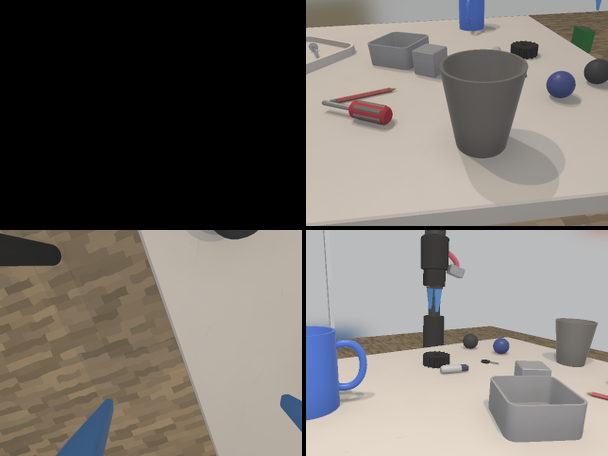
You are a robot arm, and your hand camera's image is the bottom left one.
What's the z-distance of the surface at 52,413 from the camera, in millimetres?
around 1279 millimetres

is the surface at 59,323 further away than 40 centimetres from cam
yes

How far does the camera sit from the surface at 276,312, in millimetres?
around 183 millimetres

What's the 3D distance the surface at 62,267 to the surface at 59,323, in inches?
around 10 inches

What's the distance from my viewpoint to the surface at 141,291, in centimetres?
around 107 centimetres

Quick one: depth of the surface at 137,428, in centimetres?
around 132 centimetres

